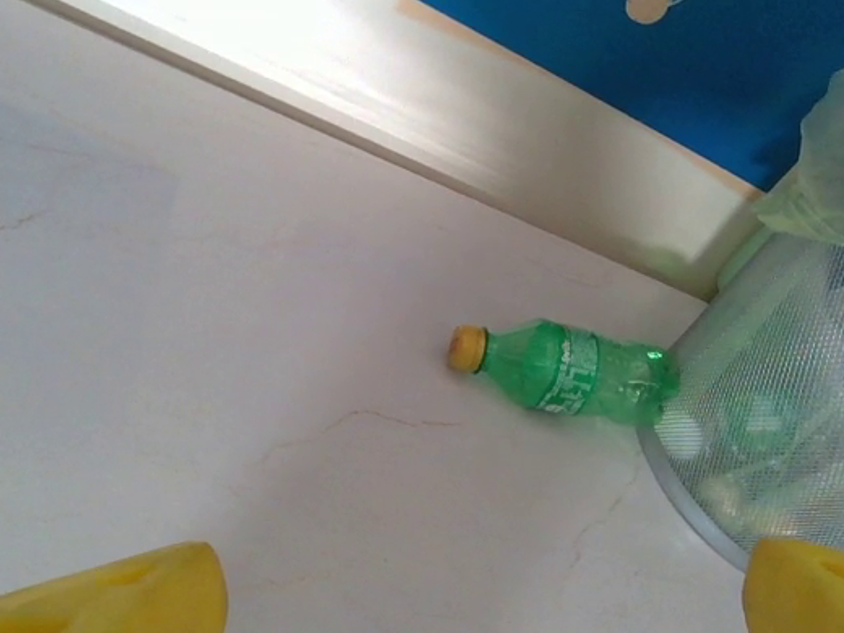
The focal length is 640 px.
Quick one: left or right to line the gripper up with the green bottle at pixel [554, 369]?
Right
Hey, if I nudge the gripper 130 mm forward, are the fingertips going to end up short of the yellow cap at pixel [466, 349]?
Yes
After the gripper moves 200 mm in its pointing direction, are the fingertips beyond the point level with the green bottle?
No
